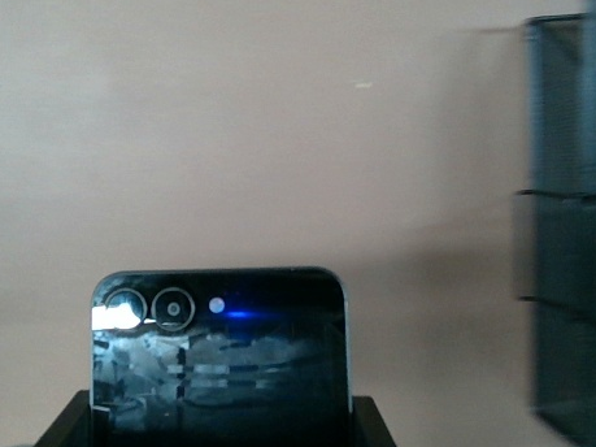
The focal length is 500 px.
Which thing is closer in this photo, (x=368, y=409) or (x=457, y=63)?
(x=368, y=409)

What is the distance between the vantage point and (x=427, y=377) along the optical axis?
422 millimetres

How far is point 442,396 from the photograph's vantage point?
1.397ft

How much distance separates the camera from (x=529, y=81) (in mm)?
414

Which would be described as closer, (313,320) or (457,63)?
(313,320)

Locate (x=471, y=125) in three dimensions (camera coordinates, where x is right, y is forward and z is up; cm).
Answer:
(13.7, 40.9, 7.8)

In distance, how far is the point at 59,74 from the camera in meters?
0.352

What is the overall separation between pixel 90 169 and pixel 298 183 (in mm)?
156

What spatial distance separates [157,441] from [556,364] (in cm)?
36.3

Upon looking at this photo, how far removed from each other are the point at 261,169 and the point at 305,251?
72 millimetres

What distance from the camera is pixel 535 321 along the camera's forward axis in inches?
16.89

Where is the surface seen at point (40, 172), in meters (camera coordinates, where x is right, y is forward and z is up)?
(-0.188, 0.356, 0.038)

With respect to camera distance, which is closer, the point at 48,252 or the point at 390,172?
the point at 48,252

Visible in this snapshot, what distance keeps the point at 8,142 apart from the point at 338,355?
0.316 metres

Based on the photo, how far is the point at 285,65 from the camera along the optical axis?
0.380 metres

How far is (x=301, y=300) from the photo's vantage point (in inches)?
5.77

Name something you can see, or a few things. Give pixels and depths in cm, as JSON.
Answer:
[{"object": "squarish black folded phone", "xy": [218, 399], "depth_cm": 14.2}]

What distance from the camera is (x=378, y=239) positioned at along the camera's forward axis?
0.404m
